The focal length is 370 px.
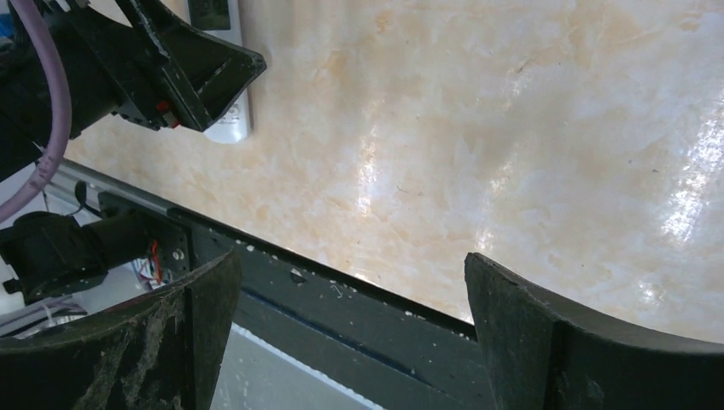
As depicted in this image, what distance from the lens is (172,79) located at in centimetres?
22.5

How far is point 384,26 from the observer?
253 millimetres

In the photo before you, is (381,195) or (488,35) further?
(381,195)

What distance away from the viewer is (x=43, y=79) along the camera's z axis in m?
0.207

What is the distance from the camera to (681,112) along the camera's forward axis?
0.613ft

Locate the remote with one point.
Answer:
[236, 115]

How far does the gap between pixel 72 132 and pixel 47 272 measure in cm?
22.7

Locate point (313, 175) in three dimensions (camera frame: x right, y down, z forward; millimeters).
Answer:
(-43, -28, 324)

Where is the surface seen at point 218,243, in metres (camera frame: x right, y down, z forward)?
(-0.165, 0.041, 0.422)

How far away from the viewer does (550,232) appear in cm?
23.7

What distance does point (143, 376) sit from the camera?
8.0 centimetres

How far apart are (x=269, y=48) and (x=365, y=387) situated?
324 mm

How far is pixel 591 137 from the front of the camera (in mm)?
210

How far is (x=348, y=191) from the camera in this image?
30.9cm

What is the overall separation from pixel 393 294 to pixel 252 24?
259 mm

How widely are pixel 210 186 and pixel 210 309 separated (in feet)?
1.035

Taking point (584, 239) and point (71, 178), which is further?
point (71, 178)

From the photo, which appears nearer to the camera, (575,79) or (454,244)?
(575,79)
